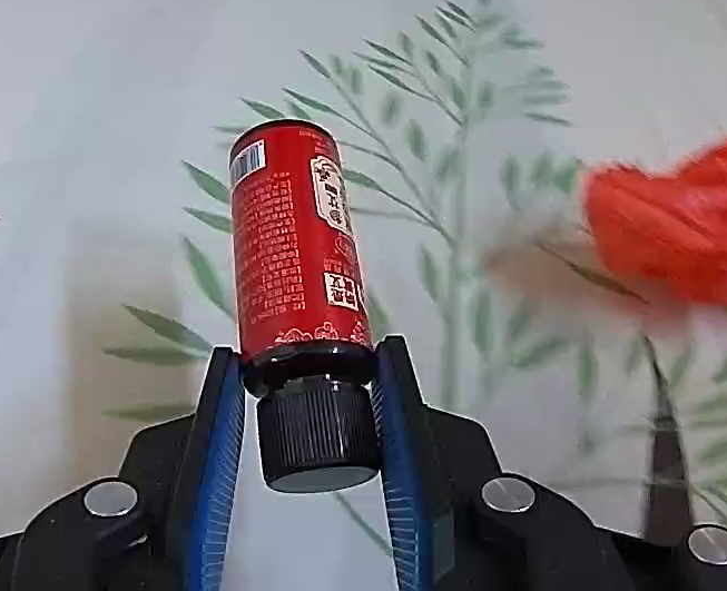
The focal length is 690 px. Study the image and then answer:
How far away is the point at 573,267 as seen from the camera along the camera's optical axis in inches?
7.86

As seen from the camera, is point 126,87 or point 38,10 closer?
point 126,87

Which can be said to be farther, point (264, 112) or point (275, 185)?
point (264, 112)

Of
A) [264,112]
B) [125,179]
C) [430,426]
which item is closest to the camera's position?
[430,426]

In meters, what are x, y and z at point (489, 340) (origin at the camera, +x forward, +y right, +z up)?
(0.182, 0.034, -0.012)

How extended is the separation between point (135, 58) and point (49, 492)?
18.4 cm

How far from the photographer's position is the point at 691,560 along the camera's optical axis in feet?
0.222

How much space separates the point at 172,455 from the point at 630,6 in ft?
1.079

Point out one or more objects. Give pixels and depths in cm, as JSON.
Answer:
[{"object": "orange bag", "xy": [724, 227], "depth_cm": 16.6}, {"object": "small red bottle", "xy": [300, 256], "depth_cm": 11.9}, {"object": "flowered tablecloth", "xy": [32, 76], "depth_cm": 24.7}]

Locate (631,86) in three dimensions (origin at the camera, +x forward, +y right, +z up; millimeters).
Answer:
(266, 116, 85)

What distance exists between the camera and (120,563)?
0.240ft

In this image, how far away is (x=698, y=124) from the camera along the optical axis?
0.253 m

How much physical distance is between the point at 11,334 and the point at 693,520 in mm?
185

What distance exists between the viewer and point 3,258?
0.611 feet

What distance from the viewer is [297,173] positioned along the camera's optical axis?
127 mm

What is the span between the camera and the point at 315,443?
0.103 metres

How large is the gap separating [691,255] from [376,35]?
170 mm

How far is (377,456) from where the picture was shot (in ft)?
0.341
